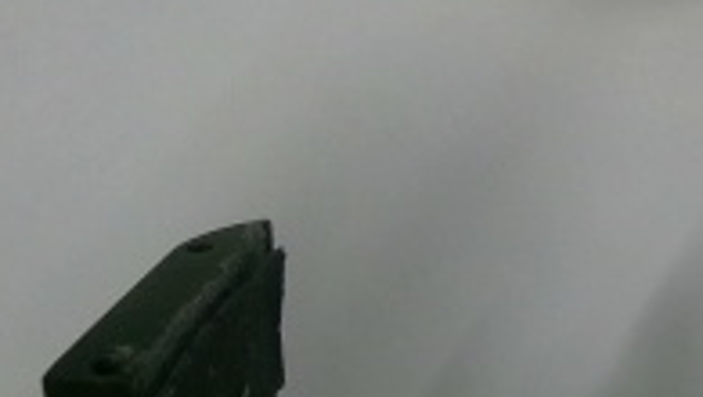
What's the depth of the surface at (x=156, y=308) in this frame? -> 0.079 metres.
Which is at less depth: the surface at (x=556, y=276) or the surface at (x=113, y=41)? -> The surface at (x=556, y=276).
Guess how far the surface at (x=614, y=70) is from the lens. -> 0.157 metres.
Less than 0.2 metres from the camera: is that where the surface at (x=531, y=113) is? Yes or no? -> Yes.
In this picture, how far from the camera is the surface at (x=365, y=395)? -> 0.142 metres.
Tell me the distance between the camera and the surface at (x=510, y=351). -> 0.140 metres.
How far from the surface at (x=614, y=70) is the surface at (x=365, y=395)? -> 0.082 metres.
